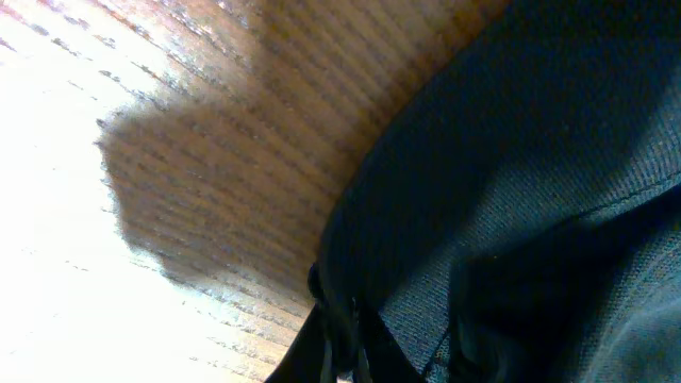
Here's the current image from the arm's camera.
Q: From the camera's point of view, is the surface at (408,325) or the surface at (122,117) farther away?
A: surface at (408,325)
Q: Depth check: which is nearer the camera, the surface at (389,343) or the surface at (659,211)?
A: surface at (389,343)
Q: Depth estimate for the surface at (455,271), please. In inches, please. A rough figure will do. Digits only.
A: 4
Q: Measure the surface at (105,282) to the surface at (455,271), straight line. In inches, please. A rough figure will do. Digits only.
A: 3
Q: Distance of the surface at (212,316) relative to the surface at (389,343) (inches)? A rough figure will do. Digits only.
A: 2
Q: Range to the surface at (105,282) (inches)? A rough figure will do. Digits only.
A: 3
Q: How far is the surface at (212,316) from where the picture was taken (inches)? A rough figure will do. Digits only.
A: 3
